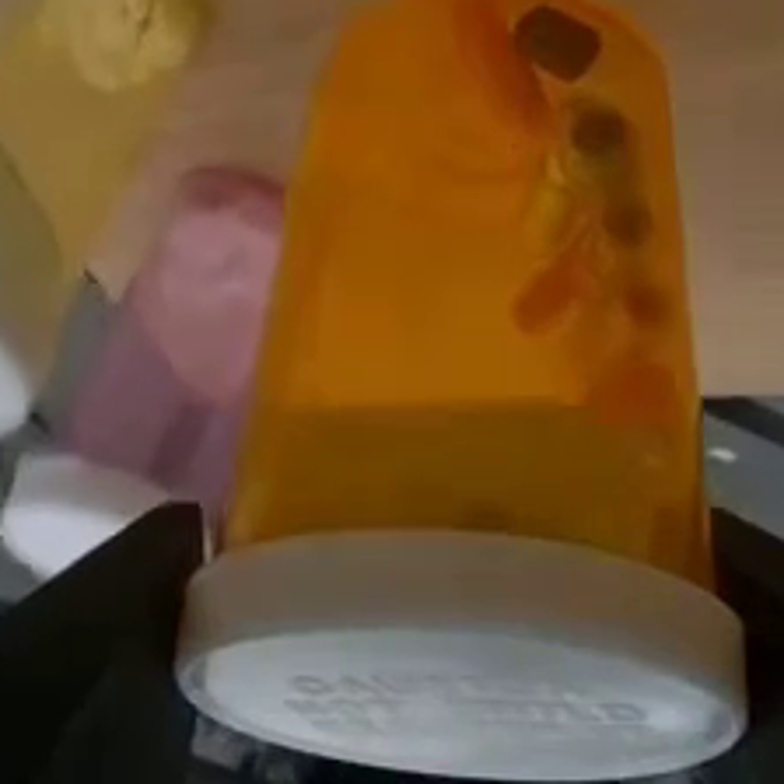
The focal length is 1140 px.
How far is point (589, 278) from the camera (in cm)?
9.6
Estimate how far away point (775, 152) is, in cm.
13.9
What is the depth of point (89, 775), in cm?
6.9
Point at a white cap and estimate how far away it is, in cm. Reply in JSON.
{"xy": [446, 652], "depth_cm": 7.9}
